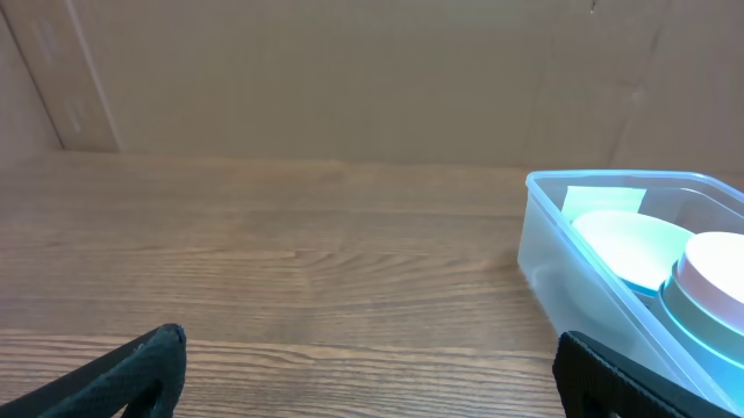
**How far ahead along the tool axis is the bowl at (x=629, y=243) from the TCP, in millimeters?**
The bowl at (x=629, y=243) is 239 millimeters ahead.

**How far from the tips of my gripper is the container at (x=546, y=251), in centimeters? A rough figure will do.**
I estimate 27 centimeters.

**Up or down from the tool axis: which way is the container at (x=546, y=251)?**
Go down.

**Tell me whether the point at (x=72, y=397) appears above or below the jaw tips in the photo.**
The point at (x=72, y=397) appears below the jaw tips in the photo.

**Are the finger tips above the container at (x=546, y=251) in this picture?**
No.

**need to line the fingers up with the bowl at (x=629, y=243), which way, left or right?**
The answer is right.

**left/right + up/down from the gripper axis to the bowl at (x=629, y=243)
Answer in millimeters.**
Move 246 millimeters to the right and 115 millimeters down.

